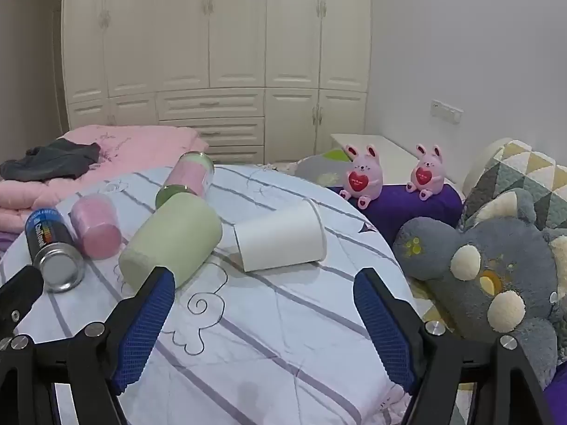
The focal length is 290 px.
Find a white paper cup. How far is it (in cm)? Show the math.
Position in the image: (290, 236)
Edges: (239, 247), (323, 226)
Apparent span = √((323 - 239)² + (247 - 226)²) = 87 px
Actual span ≈ 8.6 cm
Depth = focal length · actual span / apparent span = 290 · 8.6 / 87 = 28.7 cm
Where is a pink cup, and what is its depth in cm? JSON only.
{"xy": [94, 217], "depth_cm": 30.3}
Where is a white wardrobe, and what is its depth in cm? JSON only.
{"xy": [217, 10], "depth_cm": 166.3}
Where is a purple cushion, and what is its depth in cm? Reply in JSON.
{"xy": [398, 205], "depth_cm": 74.8}
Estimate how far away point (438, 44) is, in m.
1.08
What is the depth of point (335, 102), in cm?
202.5
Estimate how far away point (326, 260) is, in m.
0.32
